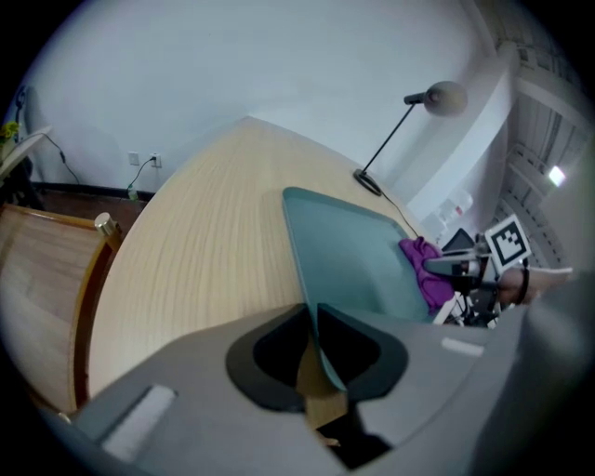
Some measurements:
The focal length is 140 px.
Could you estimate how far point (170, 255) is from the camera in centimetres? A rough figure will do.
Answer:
8 centimetres.
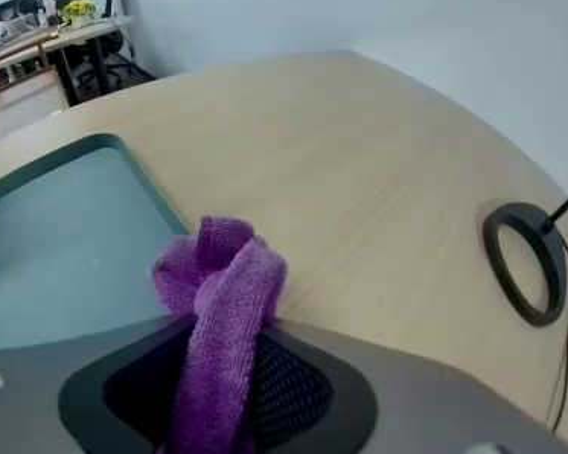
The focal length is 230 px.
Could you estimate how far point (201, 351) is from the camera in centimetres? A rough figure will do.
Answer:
8 centimetres.
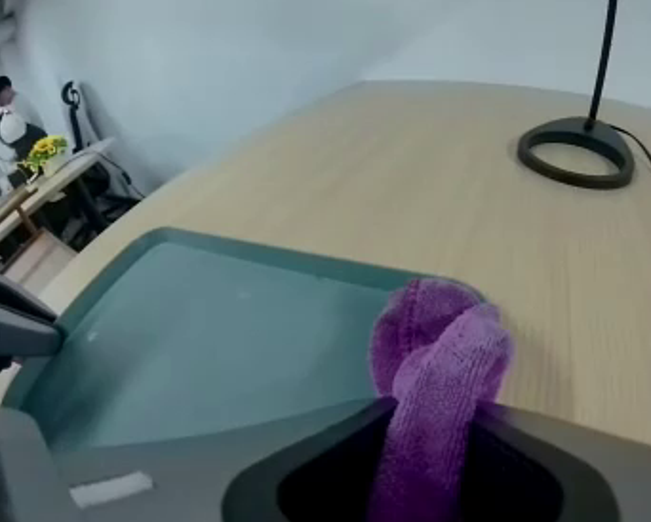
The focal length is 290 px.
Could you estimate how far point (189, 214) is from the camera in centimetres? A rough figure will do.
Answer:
32 centimetres.
